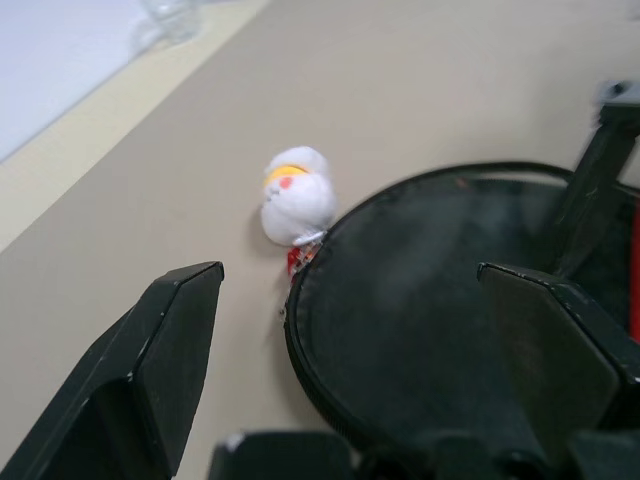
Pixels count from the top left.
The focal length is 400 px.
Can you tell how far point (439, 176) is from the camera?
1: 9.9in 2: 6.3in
1: 9.9in
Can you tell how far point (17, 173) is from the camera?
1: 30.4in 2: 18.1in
2: 18.1in
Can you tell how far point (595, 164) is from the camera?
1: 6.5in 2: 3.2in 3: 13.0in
1: 6.5in
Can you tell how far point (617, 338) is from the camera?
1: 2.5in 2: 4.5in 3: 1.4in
1: 2.5in
